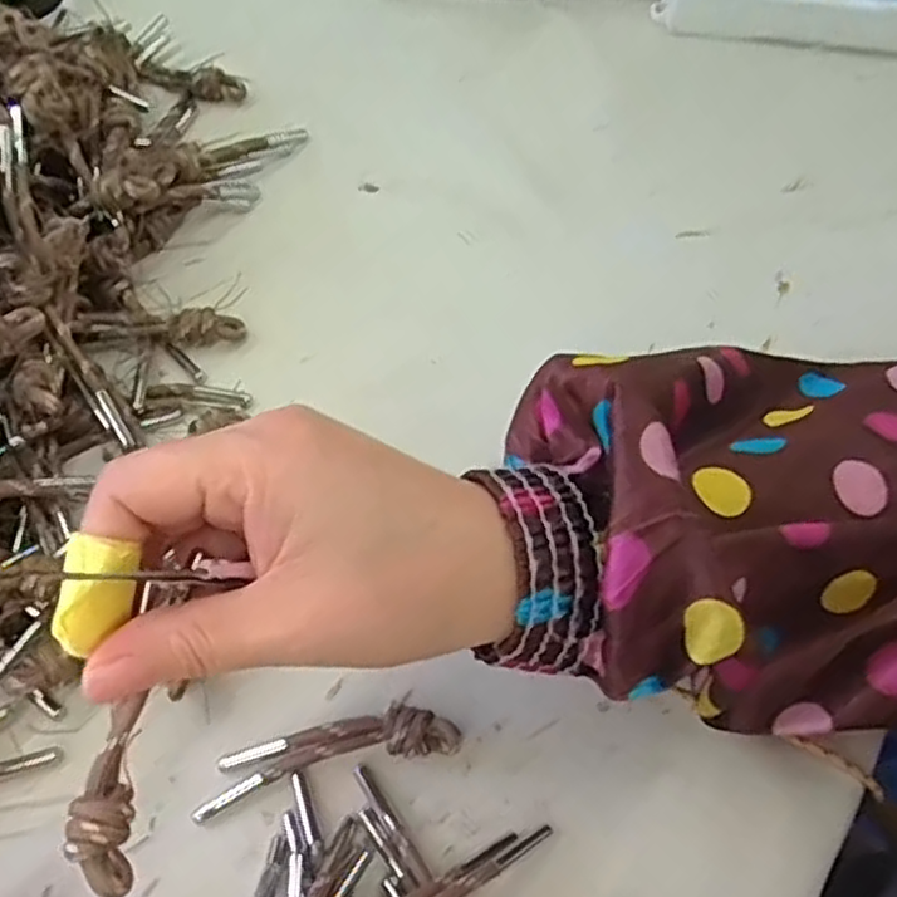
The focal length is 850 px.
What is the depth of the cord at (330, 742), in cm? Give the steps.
Edges: (193, 811), (460, 735)
Actual size: about 9.2 cm
Apparent size = sqrt((460 - 193)^2 + (811 - 735)^2) = 278 px
Distance from the camera = focal length * actual size / apparent size = 850 * 9.2 / 278 = 28.1 cm
